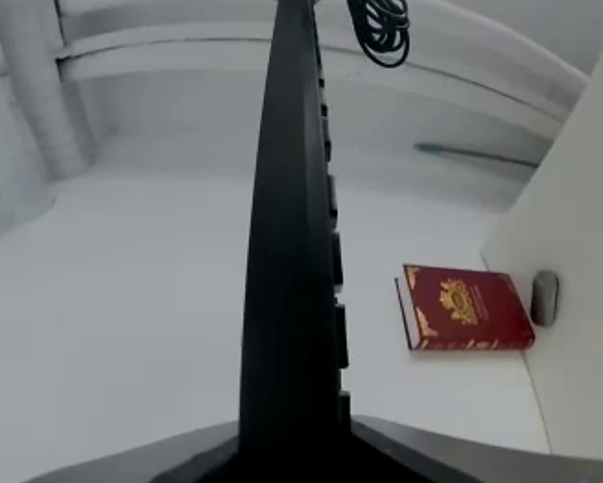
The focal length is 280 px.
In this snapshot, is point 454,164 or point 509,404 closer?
point 509,404

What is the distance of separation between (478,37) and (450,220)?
0.517 meters

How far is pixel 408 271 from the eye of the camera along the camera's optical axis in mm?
548

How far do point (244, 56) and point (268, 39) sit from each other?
0.076 metres

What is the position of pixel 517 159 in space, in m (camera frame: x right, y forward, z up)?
(0.971, 1.077, 0.393)

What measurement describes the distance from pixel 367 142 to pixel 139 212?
82.9 cm

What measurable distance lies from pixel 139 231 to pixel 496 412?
86.0cm

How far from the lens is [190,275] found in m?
0.547

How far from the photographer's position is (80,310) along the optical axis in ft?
1.508

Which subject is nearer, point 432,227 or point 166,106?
point 432,227

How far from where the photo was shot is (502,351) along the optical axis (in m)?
0.484

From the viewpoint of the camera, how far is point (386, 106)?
37.12 inches

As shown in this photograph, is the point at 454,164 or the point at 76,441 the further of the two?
the point at 454,164

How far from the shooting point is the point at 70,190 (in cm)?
71.9

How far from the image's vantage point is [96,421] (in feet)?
1.078

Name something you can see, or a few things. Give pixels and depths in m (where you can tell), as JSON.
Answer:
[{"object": "book", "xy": [461, 308], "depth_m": 0.494}, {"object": "keyboard", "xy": [292, 242]}]

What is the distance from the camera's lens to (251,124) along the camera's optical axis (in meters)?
0.987

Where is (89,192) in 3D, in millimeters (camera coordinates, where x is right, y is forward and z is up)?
(-629, 715, 160)
